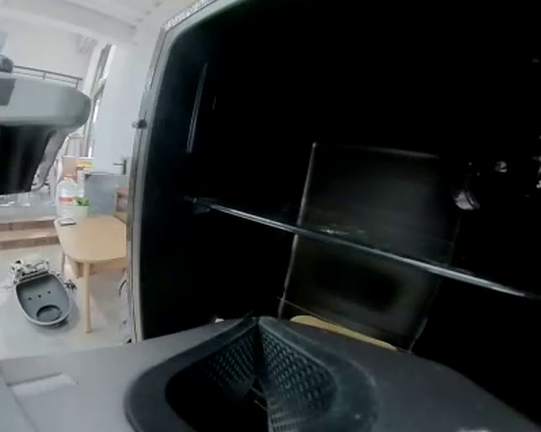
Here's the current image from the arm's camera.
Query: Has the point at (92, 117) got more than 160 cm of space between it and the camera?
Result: yes
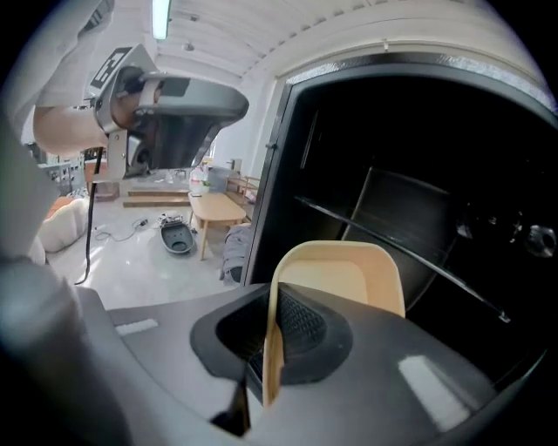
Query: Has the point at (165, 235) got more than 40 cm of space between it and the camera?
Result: yes
